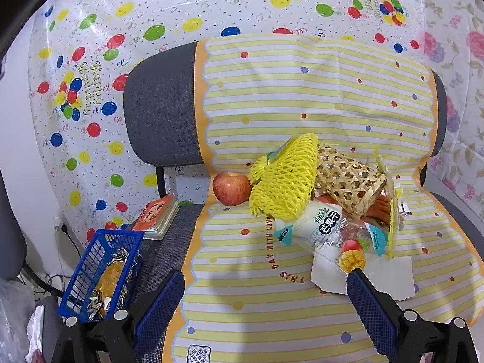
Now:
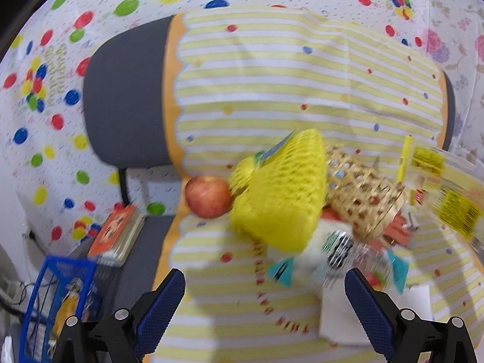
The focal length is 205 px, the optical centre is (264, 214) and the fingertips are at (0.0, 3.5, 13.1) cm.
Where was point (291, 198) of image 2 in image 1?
[290, 183]
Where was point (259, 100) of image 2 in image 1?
[268, 112]
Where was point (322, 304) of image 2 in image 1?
[313, 260]
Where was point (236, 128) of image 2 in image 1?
[252, 135]
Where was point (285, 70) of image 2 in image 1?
[287, 88]
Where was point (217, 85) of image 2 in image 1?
[236, 101]
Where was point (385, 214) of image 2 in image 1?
[364, 194]
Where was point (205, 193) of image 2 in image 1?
[229, 185]
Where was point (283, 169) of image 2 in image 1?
[285, 164]
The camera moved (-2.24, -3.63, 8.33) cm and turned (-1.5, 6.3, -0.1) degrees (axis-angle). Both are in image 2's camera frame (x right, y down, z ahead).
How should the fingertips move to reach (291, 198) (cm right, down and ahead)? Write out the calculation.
Same point in image 1: (290, 183)
Lens distortion: small
Corrected for the turn = (290, 183) rotated by (1.5, -6.3, 0.1) degrees = (267, 178)
Parallax in x = 267 - 291 = -24 px
Pixels from centre = 267 - 264 = 3 px
Depth = (focal length * move right - pixels from centre * move ahead) / parallax = (205 * (-2.24) - 3 * 8.33) / (-24) = (-459.2 - 24.99) / (-24) = -484.19 / (-24) = 20.2 cm
Right of the camera ≈ 2.8 cm
Down from the camera ≈ -1.7 cm
Offset = (right, down, depth) - fingertips = (2.8, -1.7, 20.2) - (0.0, 3.5, 13.1) = (2.8, -5.2, 7.1) cm
Would closing now pinch that exact spot? no
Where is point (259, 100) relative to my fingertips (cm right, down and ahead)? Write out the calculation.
Same point in image 1: (268, 112)
Lens distortion: too large to triangulate
Depth by eye ≈ 26.0 cm
Right of the camera ≈ -0.7 cm
Down from the camera ≈ -16.4 cm
Offset = (right, down, depth) - fingertips = (-0.7, -16.4, 26.0) - (0.0, 3.5, 13.1) = (-0.7, -19.9, 12.9) cm
Would closing now pinch that exact spot? no
